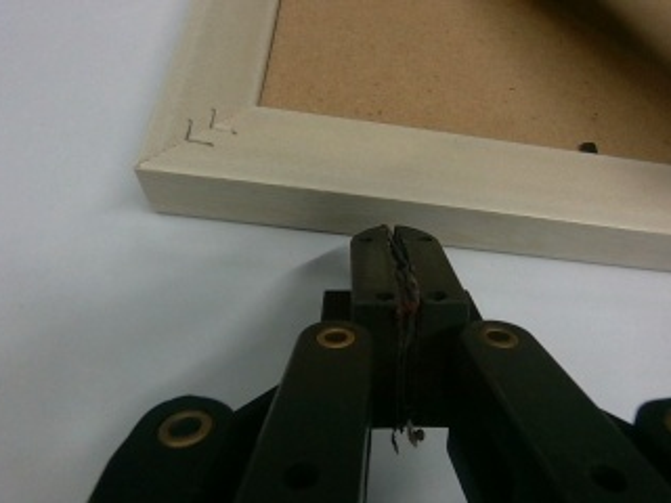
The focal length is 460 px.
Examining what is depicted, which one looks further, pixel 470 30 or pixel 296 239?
pixel 470 30

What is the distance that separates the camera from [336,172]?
0.147 meters

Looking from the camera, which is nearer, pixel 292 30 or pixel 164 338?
pixel 164 338

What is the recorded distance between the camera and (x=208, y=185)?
0.480 ft

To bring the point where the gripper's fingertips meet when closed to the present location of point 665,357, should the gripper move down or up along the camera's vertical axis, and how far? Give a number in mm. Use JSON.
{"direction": "down", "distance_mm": 29}

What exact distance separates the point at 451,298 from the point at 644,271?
0.131m

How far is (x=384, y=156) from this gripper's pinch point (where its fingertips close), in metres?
0.056

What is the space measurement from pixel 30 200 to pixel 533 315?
0.179 metres

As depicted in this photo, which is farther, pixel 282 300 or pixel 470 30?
pixel 470 30

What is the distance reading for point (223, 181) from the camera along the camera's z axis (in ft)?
0.472

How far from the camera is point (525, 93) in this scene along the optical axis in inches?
7.81

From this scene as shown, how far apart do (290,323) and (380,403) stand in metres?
0.070

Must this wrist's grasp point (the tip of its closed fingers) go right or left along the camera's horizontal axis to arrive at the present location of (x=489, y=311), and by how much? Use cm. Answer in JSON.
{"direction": "right", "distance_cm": 4.0}

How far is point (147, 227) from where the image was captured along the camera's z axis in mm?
160

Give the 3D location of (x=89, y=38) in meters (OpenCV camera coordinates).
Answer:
(-0.106, -0.091, 0.197)

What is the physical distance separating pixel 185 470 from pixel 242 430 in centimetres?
1.2

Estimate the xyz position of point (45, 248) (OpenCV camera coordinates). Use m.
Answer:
(-0.097, -0.001, 0.153)

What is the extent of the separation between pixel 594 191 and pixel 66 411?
0.181 metres

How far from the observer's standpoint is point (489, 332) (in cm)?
7.5

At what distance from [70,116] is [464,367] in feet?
0.582

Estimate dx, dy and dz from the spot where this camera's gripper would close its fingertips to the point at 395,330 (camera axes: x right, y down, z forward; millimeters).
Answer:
(-2, 6, -33)

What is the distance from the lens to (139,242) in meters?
0.157

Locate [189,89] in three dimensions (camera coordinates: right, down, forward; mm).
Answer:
(-51, -56, 159)

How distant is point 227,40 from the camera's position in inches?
6.86

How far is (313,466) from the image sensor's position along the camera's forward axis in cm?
5.0
